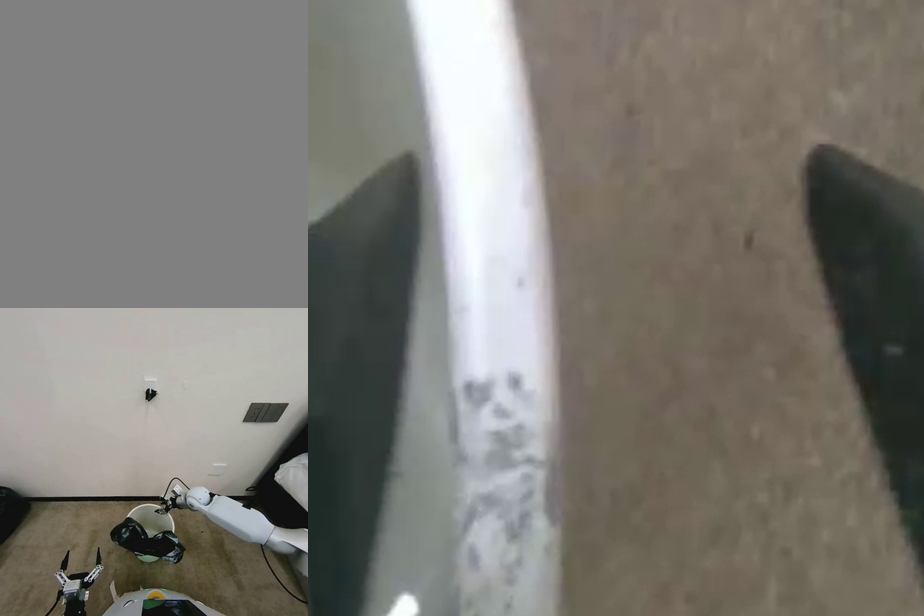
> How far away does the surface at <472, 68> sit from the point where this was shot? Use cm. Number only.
9.9
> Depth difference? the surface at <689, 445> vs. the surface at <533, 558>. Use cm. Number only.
26.5
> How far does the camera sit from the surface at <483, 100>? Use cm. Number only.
9.9
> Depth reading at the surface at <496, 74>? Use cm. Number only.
10.0
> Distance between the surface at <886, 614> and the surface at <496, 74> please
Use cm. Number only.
29.7
